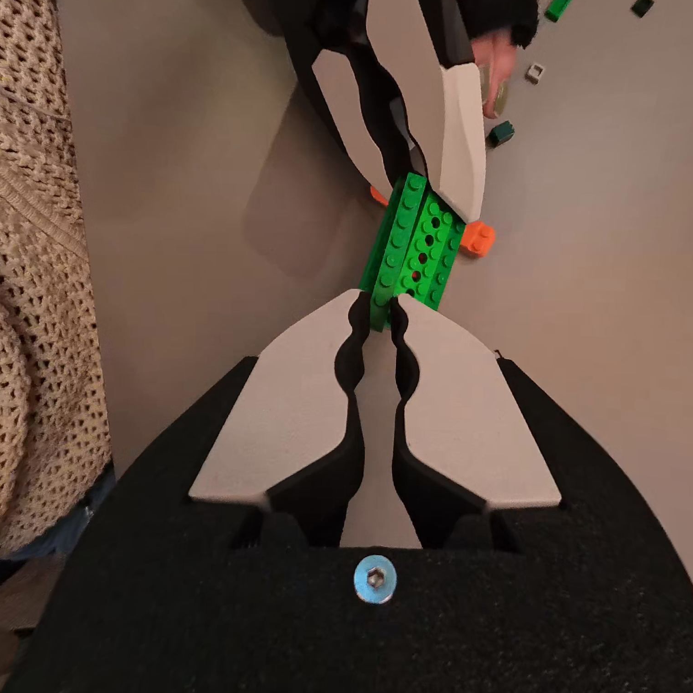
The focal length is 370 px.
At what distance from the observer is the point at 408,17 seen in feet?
0.368

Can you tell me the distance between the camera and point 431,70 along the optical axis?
4.53 inches

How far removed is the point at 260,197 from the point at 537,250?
0.526ft

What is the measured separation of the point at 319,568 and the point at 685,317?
241 millimetres

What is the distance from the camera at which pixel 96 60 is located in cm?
21.6

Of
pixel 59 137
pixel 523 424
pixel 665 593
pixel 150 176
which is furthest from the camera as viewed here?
pixel 59 137

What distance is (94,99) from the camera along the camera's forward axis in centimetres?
21.8

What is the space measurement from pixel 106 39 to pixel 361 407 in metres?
0.256

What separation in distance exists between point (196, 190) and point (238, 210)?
0.027 meters

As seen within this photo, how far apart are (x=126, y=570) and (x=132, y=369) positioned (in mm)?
192

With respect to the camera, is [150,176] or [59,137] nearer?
[150,176]

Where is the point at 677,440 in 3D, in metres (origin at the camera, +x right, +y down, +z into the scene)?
(0.188, 0.053, 0.194)

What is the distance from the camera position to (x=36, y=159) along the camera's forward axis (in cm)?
22.3

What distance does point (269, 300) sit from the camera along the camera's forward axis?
0.216 m

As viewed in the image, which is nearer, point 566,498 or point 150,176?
point 566,498

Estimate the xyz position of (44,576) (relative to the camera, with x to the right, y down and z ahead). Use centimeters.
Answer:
(-42.9, 32.8, 59.9)

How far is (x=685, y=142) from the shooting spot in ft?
0.593

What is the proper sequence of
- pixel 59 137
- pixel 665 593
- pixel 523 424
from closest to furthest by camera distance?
pixel 665 593 → pixel 523 424 → pixel 59 137

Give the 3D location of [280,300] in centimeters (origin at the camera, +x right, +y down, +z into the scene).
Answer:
(-3.6, -2.7, 21.5)

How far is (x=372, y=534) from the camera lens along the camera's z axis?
0.718ft

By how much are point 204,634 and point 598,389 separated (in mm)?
219

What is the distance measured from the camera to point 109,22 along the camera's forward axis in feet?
0.702

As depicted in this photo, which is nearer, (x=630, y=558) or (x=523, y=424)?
(x=630, y=558)
